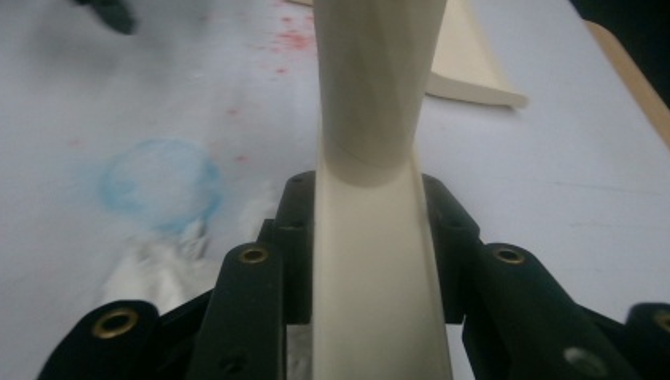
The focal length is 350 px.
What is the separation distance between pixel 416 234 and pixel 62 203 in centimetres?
13.6

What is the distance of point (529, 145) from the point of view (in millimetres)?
245

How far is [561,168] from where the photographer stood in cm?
24.3

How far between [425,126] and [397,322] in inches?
6.73

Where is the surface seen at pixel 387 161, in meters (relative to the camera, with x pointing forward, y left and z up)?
(0.092, -0.014, 0.007)

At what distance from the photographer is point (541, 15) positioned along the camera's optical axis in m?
0.365

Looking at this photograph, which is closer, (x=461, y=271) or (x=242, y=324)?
(x=242, y=324)

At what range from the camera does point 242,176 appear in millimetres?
165

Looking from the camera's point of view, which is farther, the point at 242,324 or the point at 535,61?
the point at 535,61

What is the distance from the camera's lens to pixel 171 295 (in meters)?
0.128

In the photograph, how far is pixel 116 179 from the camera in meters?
0.146

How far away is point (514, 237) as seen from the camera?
0.648ft

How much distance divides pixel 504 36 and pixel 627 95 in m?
0.135

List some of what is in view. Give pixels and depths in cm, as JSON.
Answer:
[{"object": "handle", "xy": [371, 160], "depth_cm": 9.1}]

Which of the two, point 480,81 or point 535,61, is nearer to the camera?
point 480,81

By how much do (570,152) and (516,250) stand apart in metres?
0.232

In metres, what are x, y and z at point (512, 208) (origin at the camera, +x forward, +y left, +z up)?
(0.209, -0.106, -0.011)

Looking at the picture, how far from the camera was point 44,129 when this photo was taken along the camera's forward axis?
148 millimetres
